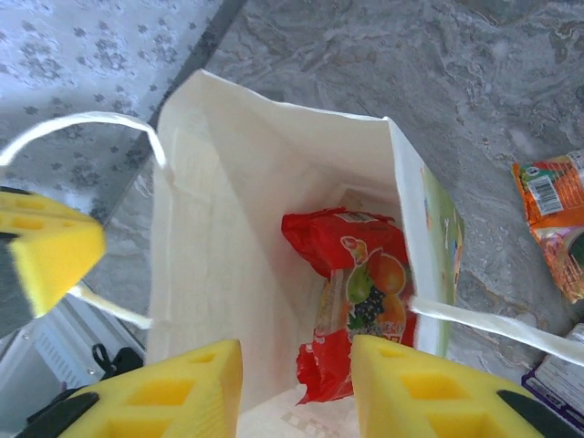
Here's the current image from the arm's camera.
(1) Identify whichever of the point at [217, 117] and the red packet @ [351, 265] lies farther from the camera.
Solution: The red packet @ [351, 265]
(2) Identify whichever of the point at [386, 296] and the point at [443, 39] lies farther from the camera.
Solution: The point at [443, 39]
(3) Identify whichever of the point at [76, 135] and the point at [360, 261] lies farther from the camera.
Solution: The point at [76, 135]
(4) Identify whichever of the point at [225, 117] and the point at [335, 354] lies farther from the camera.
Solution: The point at [335, 354]
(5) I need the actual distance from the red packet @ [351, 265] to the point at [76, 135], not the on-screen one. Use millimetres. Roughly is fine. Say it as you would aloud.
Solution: Four hundred forty-nine millimetres
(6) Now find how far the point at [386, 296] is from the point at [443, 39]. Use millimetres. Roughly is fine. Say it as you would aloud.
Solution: Three hundred eleven millimetres
